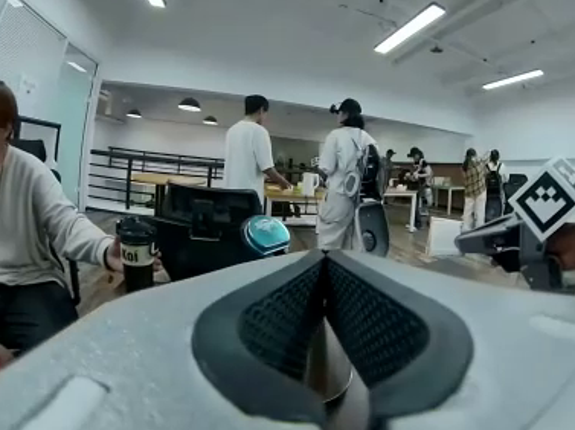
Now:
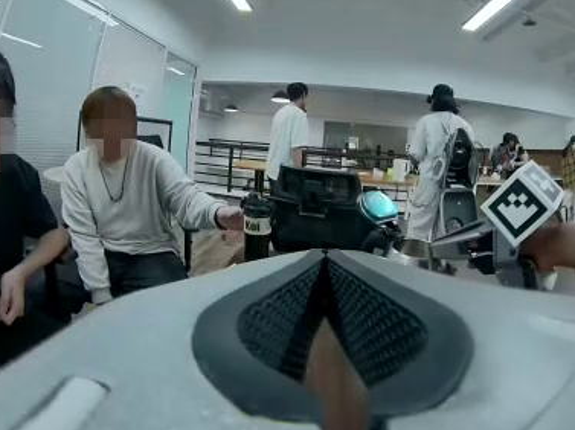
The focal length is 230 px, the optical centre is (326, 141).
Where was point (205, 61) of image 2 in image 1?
[107, 58]
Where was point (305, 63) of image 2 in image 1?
[217, 70]
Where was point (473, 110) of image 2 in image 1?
[379, 126]
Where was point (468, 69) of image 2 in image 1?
[376, 88]
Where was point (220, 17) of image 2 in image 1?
[129, 10]
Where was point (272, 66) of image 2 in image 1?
[181, 70]
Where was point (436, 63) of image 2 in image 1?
[345, 80]
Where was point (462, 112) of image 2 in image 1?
[369, 128]
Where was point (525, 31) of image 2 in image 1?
[432, 57]
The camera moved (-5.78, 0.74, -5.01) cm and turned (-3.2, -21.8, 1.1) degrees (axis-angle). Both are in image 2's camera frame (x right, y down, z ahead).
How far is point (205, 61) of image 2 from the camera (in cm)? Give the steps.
Same point in image 1: (107, 58)
Lens distortion: too large to triangulate
Estimated depth ~ 405.9 cm
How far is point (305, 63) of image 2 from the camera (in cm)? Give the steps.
Same point in image 1: (217, 70)
Lens distortion: too large to triangulate
Estimated depth ~ 402.3 cm
